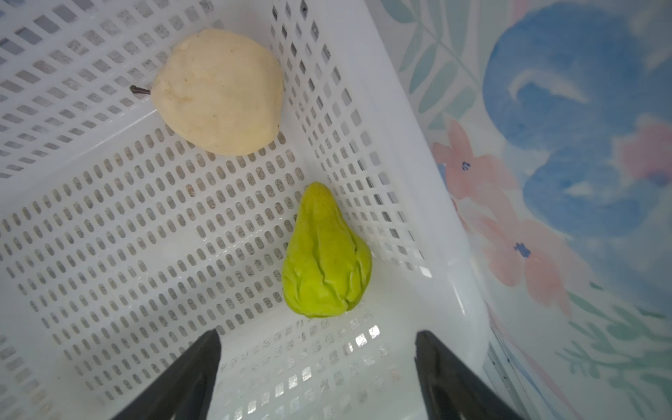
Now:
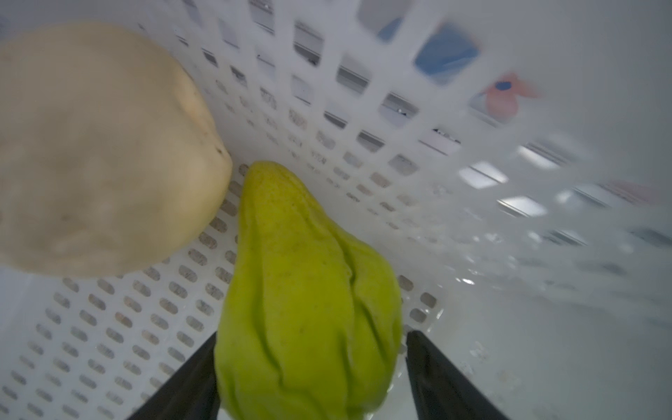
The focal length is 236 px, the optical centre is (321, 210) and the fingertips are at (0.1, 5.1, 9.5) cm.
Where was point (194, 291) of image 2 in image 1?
[229, 178]
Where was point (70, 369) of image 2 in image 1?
[143, 176]
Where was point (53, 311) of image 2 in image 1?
[151, 138]
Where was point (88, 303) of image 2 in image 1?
[174, 145]
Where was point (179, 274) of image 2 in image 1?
[225, 165]
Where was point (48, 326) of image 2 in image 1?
[143, 144]
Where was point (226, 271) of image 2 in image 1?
[252, 178]
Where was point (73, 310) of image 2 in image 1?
[163, 144]
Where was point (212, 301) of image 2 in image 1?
[237, 189]
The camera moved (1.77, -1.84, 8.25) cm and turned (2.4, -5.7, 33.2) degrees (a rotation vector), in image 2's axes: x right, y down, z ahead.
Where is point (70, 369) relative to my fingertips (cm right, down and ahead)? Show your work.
In image 1: (143, 176)
Lens distortion: small
Corrected for the turn = (143, 176) rotated by (-2.4, 5.7, -33.2) degrees = (188, 277)
Parallax in x = 188 − 70 = 118 px
Pixels from centre = 188 − 321 = -133 px
Depth = (focal length × move right − pixels from centre × move ahead) ÷ parallax = (236 × 1.77 − (-133) × 8.25) ÷ 118 = (417.72 − (-1097.25)) ÷ 118 = 1514.97 ÷ 118 = 12.8 cm
Right of the camera ≈ -13.7 cm
Down from the camera ≈ 8.1 cm
Offset = (right, down, depth) − fingertips = (-13.7, 8.1, 12.8) − (0.1, 5.1, 9.5) = (-13.8, 3.0, 3.3) cm
Would closing now pinch that exact spot? no
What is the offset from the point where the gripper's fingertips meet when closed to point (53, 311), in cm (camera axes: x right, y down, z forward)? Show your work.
In image 1: (151, 138)
Lens distortion: small
Corrected for the turn = (151, 138) rotated by (-2.4, 5.7, -33.2) degrees = (176, 243)
Parallax in x = 176 − 53 = 123 px
Pixels from centre = 176 − 321 = -145 px
Depth = (focal length × move right − pixels from centre × move ahead) ÷ parallax = (236 × 1.77 − (-145) × 8.25) ÷ 123 = (417.72 − (-1196.25)) ÷ 123 = 1613.97 ÷ 123 = 13.1 cm
Right of the camera ≈ -15.0 cm
Down from the camera ≈ 5.3 cm
Offset = (right, down, depth) − fingertips = (-15.0, 5.3, 13.1) − (0.1, 5.1, 9.5) = (-15.1, 0.2, 3.6) cm
Would closing now pinch that exact spot? no
